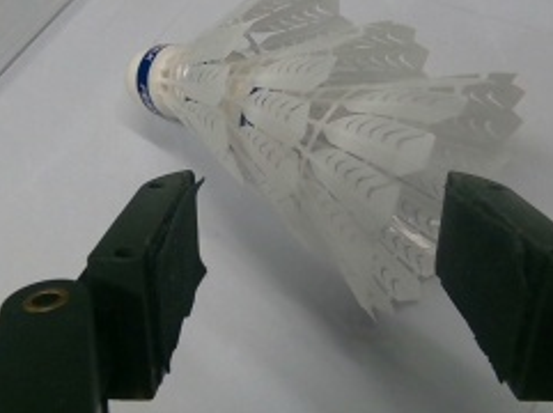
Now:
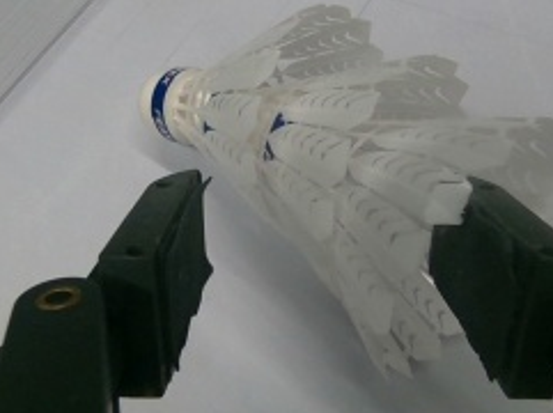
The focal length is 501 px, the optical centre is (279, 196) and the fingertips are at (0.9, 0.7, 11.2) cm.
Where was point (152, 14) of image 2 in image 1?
[142, 0]
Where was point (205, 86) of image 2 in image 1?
[184, 60]
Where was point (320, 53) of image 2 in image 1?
[294, 26]
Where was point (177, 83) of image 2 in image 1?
[160, 59]
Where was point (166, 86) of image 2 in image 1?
[150, 62]
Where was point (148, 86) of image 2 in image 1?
[133, 62]
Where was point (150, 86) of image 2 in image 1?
[135, 62]
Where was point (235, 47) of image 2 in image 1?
[211, 22]
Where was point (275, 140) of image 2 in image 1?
[247, 107]
